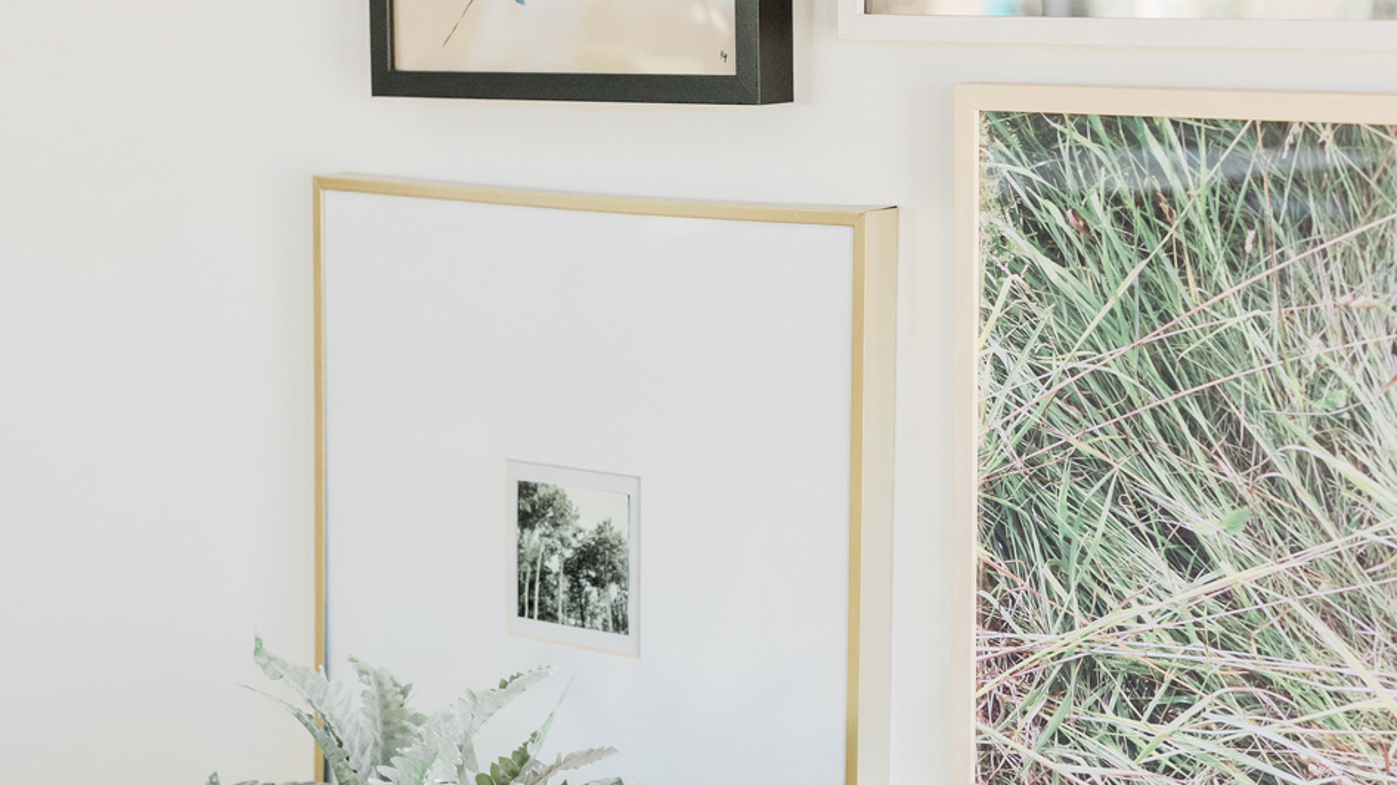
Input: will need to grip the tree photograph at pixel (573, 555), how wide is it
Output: 0.11 meters
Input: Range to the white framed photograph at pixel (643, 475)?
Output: 2.31 meters
